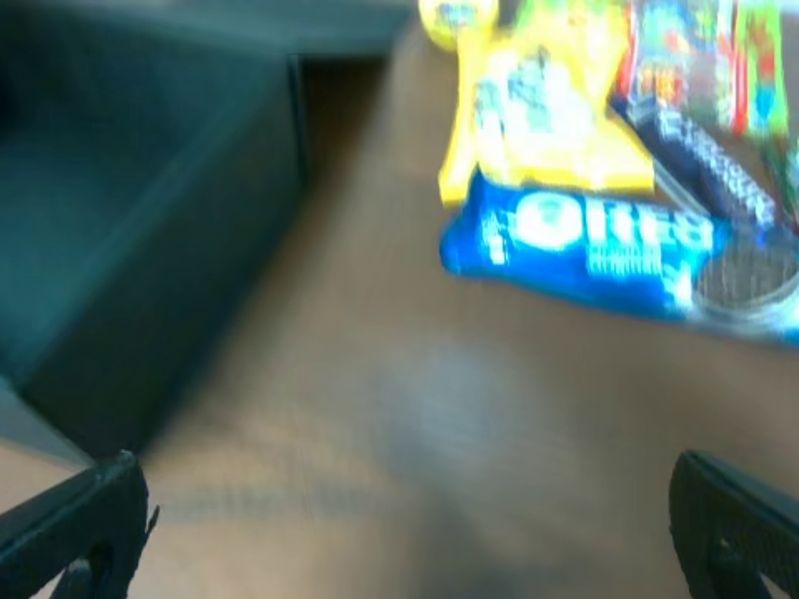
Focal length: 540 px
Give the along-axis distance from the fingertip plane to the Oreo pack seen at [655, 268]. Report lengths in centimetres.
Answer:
15 cm along the approach axis.
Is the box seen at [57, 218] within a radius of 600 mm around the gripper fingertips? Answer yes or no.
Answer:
yes
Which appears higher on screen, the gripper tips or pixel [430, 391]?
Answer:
Pixel [430, 391] is higher in the image.
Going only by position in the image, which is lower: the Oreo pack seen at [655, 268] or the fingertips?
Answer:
In the image, the fingertips appear lower than the Oreo pack seen at [655, 268].
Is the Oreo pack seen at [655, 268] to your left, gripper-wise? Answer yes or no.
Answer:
no
